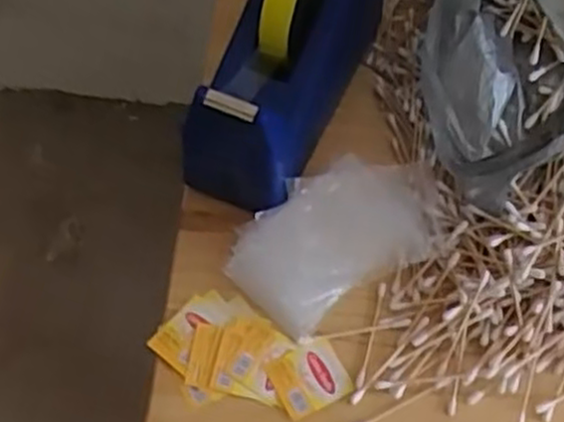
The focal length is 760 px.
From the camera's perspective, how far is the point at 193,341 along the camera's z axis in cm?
46.1

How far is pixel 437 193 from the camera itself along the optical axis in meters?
0.502

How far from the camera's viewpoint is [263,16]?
0.468m

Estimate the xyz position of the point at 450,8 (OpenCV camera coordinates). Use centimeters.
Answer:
(10.9, -13.2, 49.0)

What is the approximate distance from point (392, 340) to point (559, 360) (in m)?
0.101

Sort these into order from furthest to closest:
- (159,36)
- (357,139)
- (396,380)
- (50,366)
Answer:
(159,36), (50,366), (357,139), (396,380)

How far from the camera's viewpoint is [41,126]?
1.088 meters

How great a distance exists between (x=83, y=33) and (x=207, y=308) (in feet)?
2.277

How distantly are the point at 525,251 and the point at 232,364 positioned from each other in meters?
0.189

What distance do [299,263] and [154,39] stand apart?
2.265 ft

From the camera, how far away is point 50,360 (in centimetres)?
96.7

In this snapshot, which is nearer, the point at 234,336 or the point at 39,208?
the point at 234,336

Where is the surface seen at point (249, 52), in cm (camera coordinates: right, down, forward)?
(-2.1, -10.0, 48.1)

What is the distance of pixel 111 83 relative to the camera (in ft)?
3.651

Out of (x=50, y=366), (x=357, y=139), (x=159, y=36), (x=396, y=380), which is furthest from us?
(x=159, y=36)

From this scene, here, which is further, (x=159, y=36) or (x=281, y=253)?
(x=159, y=36)

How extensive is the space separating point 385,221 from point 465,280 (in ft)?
0.200

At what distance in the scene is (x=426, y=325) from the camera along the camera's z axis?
18.21 inches

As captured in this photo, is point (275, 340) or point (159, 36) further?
point (159, 36)

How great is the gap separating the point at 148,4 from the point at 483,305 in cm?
73.6

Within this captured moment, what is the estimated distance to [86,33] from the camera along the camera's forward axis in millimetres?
1054

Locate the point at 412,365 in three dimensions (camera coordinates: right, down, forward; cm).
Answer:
(7.8, 9.3, 45.1)

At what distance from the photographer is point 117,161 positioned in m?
1.074
